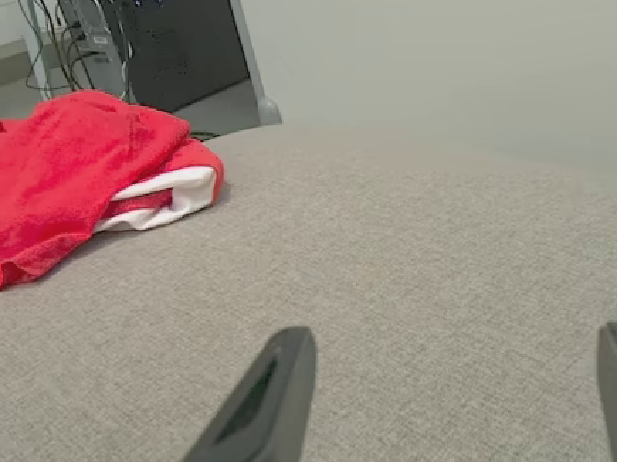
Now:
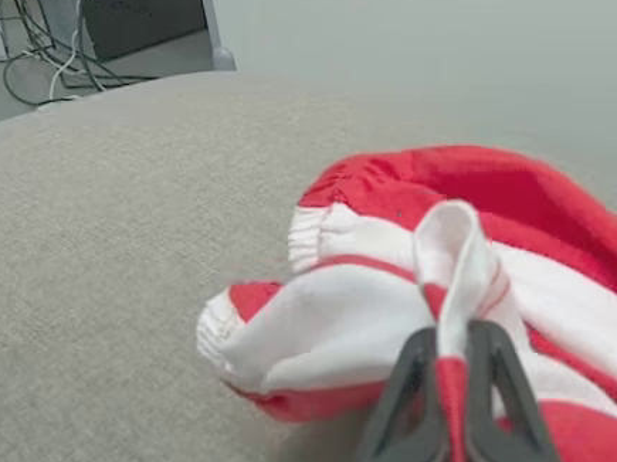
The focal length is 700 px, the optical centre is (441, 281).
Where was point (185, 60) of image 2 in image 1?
[228, 113]
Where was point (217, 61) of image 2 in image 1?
[263, 114]
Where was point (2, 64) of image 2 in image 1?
hidden
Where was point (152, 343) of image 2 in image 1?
hidden
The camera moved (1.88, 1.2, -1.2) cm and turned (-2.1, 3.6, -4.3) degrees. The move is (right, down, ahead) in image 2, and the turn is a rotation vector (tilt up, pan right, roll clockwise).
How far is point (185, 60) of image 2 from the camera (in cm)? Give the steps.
In image 1: (228, 113)
Lens distortion: small
Corrected for the turn = (228, 113) rotated by (2.1, -3.6, 4.3) degrees = (191, 64)
Disparity in x = 191 - 185 = 6 px, too small to triangulate
Estimated depth ≈ 169.6 cm
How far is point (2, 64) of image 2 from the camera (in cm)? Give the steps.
In image 1: hidden, so can't triangulate
Estimated depth ≈ 172.1 cm
